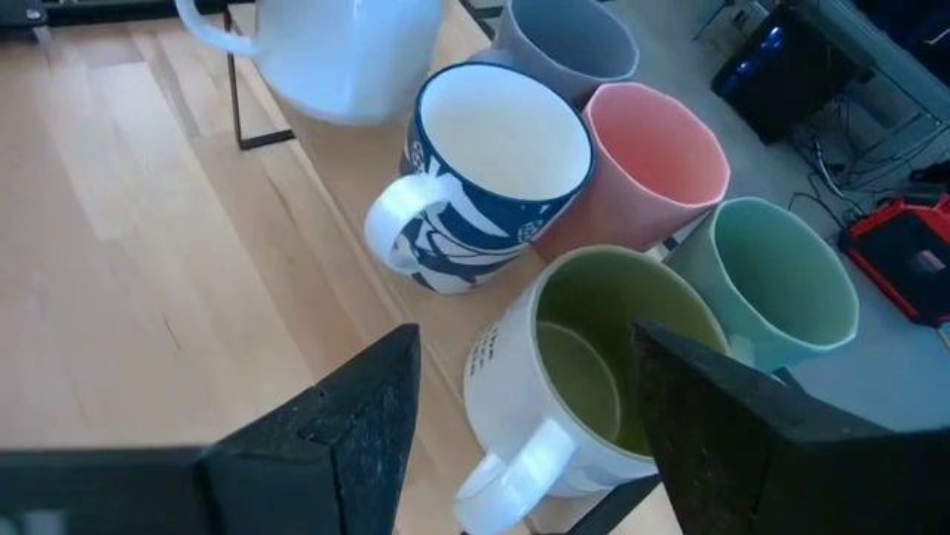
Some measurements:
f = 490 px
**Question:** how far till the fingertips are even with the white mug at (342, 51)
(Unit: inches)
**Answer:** 6.7 in.

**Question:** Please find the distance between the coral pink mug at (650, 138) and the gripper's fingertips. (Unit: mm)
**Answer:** 219 mm.

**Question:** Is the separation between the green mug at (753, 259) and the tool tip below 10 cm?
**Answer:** Nope.

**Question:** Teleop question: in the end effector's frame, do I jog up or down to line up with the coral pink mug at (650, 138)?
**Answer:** Up.

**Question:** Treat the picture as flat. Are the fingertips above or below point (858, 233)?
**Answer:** Below.

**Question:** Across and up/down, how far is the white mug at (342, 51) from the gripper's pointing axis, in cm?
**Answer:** Left by 7.7 cm, then up by 7.2 cm.

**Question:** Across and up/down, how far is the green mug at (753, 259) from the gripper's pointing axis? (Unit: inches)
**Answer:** Right by 5.7 in, then down by 1.3 in.

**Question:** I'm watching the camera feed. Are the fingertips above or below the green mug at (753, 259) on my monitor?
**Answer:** Below.

